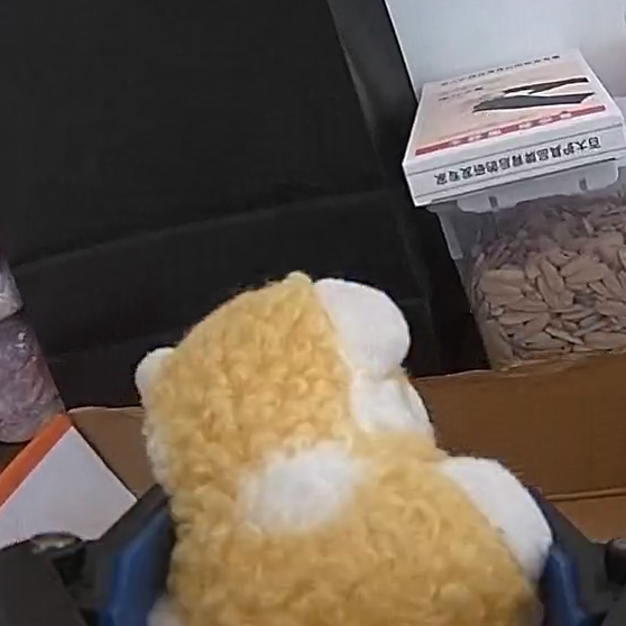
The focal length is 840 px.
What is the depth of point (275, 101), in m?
0.41
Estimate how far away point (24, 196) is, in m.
0.48
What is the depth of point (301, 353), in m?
0.14
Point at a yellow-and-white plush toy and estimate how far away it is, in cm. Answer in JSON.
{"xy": [353, 577], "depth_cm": 10.3}
